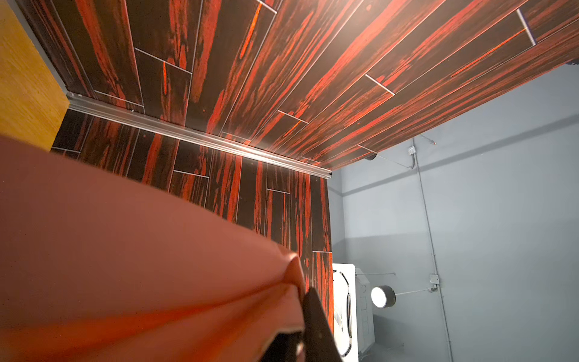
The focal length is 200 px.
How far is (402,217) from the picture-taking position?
2.768 metres

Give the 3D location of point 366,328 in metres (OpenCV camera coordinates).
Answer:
(0.740, 1.466, 2.225)

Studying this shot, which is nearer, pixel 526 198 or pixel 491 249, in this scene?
pixel 526 198

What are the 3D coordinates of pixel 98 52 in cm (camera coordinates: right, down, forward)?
(-43.1, -26.7, 43.8)

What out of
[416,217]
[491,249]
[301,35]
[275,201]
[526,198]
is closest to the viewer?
[301,35]

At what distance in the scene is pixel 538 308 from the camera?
169.8 centimetres

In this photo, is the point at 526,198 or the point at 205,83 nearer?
the point at 205,83

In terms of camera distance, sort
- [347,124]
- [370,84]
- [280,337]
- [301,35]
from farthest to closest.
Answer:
[347,124]
[370,84]
[301,35]
[280,337]

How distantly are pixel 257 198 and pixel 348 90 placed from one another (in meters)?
0.496

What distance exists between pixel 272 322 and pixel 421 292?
9.879 feet

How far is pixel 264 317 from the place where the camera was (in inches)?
2.85

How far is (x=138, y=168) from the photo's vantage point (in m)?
0.622

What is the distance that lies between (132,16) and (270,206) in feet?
2.029

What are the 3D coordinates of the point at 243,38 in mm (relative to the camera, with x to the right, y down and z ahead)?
(-108, -266, 396)

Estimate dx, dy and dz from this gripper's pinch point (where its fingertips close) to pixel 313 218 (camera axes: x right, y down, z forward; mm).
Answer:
(70, 95, 838)

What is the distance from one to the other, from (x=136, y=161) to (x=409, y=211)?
288.7 cm

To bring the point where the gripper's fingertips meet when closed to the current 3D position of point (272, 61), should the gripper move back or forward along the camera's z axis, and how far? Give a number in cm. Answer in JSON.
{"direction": "forward", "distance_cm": 34.6}

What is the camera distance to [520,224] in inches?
73.58

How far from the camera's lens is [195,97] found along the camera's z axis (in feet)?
1.824

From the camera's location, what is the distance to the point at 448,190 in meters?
2.373

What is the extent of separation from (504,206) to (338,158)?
2.142m

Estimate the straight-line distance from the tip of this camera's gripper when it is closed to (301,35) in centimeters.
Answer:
43.0

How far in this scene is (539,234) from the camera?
1764 millimetres

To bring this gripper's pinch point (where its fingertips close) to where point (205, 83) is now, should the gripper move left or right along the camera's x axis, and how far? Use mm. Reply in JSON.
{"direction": "left", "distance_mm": 231}

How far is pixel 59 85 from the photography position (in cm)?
51.7

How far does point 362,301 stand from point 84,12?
8.749 feet
